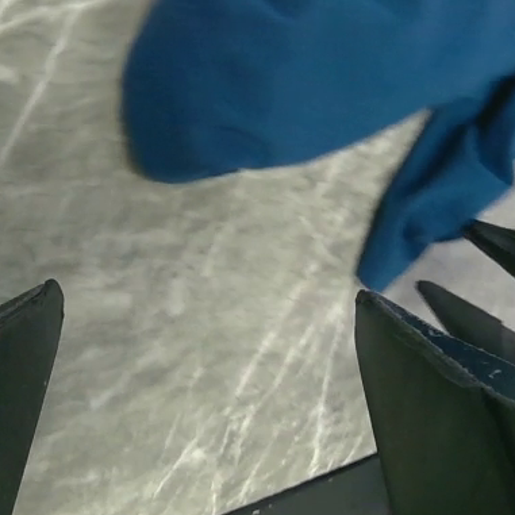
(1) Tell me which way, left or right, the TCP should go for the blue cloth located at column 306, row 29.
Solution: Right, judging by the image.
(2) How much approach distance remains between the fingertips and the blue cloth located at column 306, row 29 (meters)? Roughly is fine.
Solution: 0.08 meters forward.
